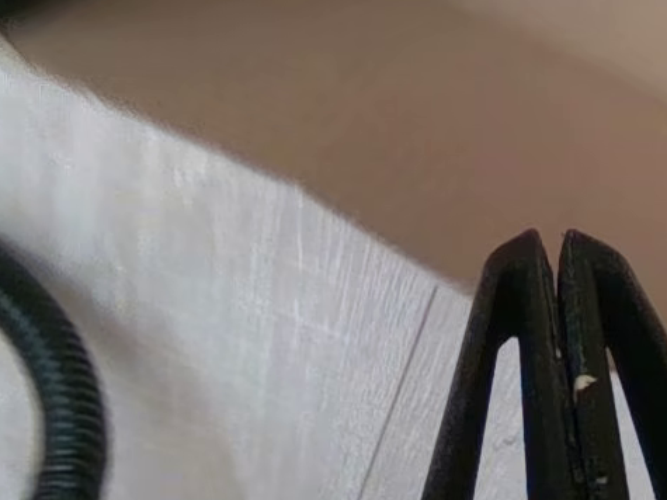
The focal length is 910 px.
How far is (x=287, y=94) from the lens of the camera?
0.19m

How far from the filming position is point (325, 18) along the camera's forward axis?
0.716 feet

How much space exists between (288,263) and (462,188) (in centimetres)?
12.1

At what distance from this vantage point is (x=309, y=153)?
177 millimetres

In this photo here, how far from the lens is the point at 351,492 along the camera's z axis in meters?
0.34

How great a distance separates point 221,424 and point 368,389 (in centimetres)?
7.0

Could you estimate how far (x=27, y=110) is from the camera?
304 mm

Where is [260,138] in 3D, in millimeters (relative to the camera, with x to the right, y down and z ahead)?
(-13, -21, 177)

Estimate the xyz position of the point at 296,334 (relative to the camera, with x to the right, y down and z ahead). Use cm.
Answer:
(-1.1, 2.9, 30.8)

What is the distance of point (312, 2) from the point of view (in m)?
0.22

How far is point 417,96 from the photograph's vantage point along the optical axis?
20.2cm

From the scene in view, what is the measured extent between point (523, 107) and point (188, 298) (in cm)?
15.2

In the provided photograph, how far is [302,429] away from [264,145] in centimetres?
17.7

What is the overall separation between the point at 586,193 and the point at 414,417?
0.14m

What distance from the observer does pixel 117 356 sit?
35.1 centimetres

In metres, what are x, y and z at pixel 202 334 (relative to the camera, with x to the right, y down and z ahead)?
(-0.044, 0.030, 0.327)

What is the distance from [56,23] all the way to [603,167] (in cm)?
11.7

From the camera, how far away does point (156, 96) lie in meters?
0.18
